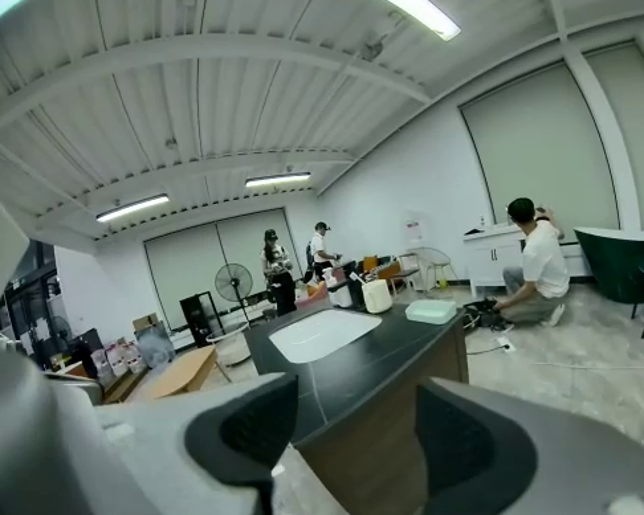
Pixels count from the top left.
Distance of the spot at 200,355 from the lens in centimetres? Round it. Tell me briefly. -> Depth: 172cm.
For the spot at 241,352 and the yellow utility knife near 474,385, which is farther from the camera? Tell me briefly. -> I can't find the yellow utility knife in this picture.
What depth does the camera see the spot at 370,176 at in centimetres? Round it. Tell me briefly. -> Approximately 380cm.
